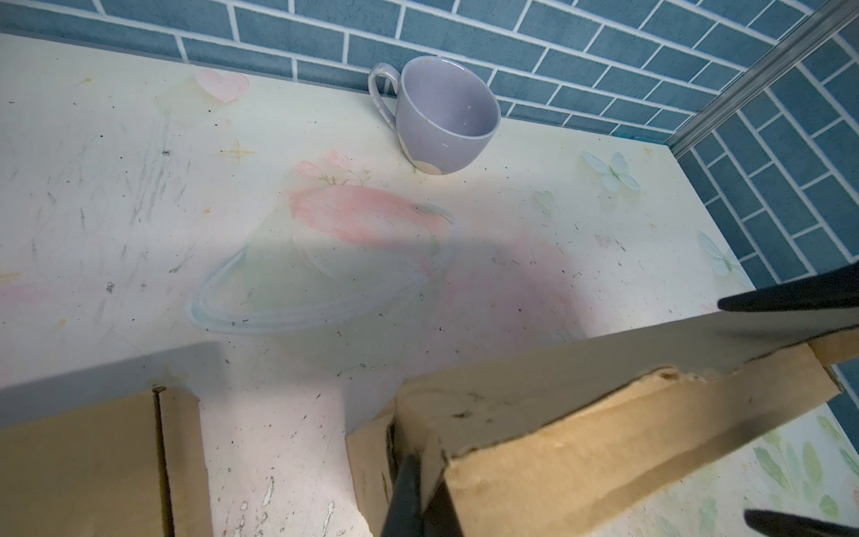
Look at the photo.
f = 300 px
Estimate the distance from the fingertips to the flat cardboard sheet @ <83, 464>. Round it.
7 in.
